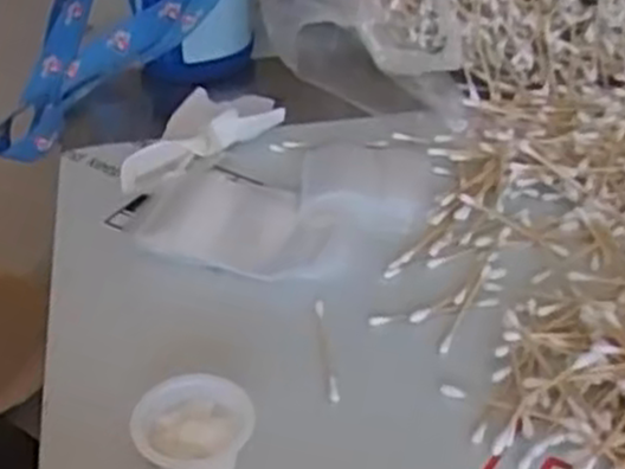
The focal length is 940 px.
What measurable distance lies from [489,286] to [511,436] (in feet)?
0.355

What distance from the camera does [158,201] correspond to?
598 mm

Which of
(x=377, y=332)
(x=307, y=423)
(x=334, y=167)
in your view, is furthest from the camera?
(x=334, y=167)

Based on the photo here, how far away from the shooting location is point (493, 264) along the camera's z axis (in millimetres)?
547

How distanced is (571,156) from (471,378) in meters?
0.205

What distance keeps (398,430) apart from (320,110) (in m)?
0.297

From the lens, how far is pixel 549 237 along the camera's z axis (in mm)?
568

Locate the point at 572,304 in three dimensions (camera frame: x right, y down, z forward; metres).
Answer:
(0.134, 0.036, 0.497)

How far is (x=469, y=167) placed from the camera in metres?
0.615

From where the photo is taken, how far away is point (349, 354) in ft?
1.608

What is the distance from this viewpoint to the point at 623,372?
0.451 m

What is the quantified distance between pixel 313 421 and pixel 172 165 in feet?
0.730

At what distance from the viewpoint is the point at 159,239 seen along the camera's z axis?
550mm

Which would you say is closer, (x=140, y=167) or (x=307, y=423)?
(x=307, y=423)

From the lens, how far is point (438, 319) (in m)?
0.512

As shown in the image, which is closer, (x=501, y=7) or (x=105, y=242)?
(x=105, y=242)

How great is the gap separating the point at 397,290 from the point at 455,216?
0.238 feet

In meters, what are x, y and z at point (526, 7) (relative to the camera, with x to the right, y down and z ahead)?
(0.149, -0.160, 0.662)

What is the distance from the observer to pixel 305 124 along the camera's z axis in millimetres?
671

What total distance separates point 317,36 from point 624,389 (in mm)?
430

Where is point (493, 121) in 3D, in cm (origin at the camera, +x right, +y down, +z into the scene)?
(12.5, -7.9, 66.0)

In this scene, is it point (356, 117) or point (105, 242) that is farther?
point (356, 117)

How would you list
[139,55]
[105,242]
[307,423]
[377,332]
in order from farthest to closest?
[139,55] → [105,242] → [377,332] → [307,423]
